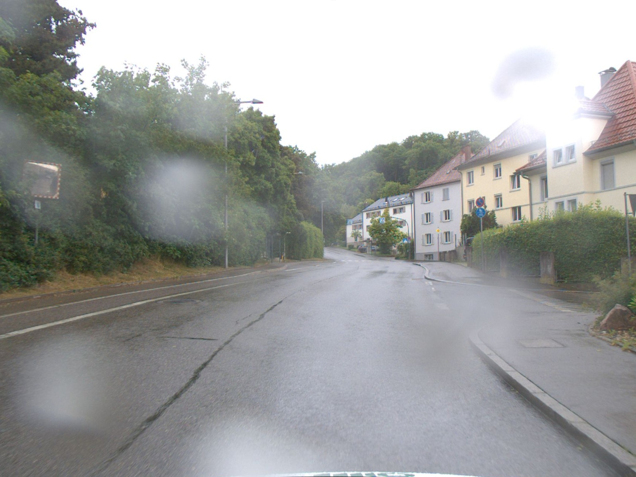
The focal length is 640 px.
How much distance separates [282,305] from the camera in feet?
48.6

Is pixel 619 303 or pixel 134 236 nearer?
pixel 619 303

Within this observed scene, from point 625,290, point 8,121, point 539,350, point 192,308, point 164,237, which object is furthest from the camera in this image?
point 164,237

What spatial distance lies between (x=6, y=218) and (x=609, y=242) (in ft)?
60.7

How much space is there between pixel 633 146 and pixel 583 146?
3.01 metres

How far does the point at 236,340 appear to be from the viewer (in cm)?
962

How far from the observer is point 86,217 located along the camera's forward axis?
68.5ft

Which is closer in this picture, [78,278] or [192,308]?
[192,308]

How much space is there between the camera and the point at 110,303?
48.9 ft

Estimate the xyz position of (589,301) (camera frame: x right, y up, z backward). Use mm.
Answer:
(4675, -1039, -10958)

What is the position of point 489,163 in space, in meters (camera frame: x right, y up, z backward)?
(16.37, 6.79, -60.75)

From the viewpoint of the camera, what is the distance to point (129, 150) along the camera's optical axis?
2174cm

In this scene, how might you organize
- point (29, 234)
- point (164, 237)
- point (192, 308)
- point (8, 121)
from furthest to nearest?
point (164, 237), point (29, 234), point (8, 121), point (192, 308)

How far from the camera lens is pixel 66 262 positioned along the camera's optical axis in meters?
19.4

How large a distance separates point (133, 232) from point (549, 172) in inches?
902

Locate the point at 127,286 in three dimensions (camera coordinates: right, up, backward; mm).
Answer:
(-6139, -1456, -20759)

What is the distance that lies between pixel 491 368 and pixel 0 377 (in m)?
5.54

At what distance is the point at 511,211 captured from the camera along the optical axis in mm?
58008

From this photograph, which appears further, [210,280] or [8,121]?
[210,280]

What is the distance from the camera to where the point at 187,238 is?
28.3m

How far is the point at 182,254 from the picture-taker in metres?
28.3

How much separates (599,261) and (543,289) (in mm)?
2264

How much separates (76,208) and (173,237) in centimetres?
742
